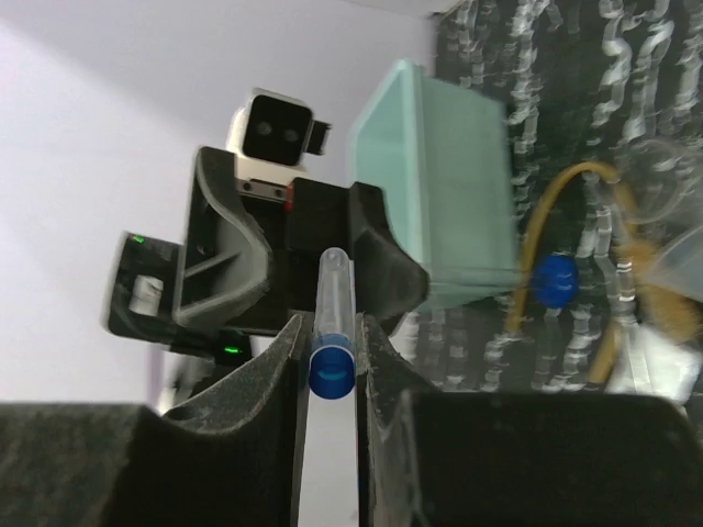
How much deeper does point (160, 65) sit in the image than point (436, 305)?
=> Depth difference is 10.3 centimetres.
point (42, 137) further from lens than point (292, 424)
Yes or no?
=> Yes.
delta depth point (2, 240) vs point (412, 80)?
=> Around 15.7 centimetres, I think.
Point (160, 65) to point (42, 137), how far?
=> About 20.1 centimetres, straight-line.
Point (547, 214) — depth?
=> I'd say 51.2 centimetres.
